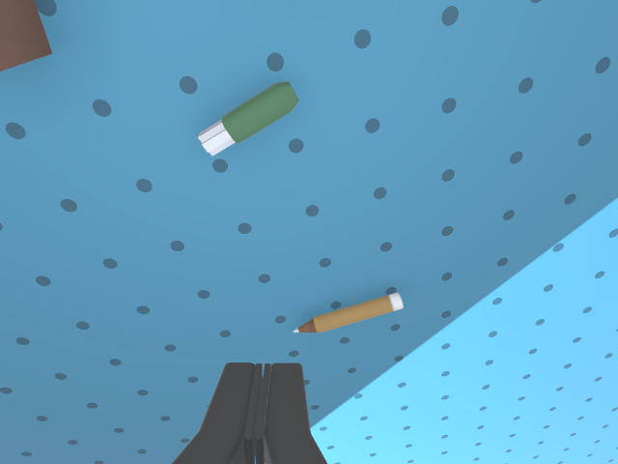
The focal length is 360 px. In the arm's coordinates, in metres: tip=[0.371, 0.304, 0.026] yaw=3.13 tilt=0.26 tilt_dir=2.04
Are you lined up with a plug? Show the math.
Plug: pixel (249, 117)
Spot straight below the gripper: (256, 191)
Offset right in the picture ≈ -0.001 m
Offset up in the picture ≈ 0.048 m
Picture right, in the arm's axes = (cos(yaw), sin(yaw)) = (cos(3.13), sin(3.13)) = (-1.000, 0.012)
Picture up, in the arm's axes = (-sin(yaw), cos(yaw)) = (-0.012, -1.000)
Move = offset right × picture right + offset up × picture up = -0.001 × (-1.000, 0.012) + 0.048 × (-0.012, -1.000) = (0.000, -0.048) m
New position = tip + move = (0.371, 0.304) + (0.000, -0.048) = (0.371, 0.256) m
Length of the move = √(0.000² + (-0.048)²) = 0.048 m
Lined up (within 0.02 m)? 0.048 ≥ 0.02, so no
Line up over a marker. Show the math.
Marker: pixel (352, 314)
Spot straight below the gripper: (256, 191)
Offset right in the picture ≈ 0.066 m
Offset up in the picture ≈ -0.100 m
Picture right, in the arm's axes = (cos(yaw), sin(yaw)) = (cos(3.13), sin(3.13)) = (-1.000, 0.012)
Picture up, in the arm's axes = (-sin(yaw), cos(yaw)) = (-0.012, -1.000)
Move = offset right × picture right + offset up × picture up = 0.066 × (-1.000, 0.012) + (-0.100) × (-0.012, -1.000) = (-0.065, 0.101) m
New position = tip + move = (0.371, 0.304) + (-0.065, 0.101) = (0.306, 0.405) m
Length of the move = √((-0.065)² + 0.101²) = 0.120 m
Already lined up (within 0.02 m)? 0.120 ≥ 0.02, so no
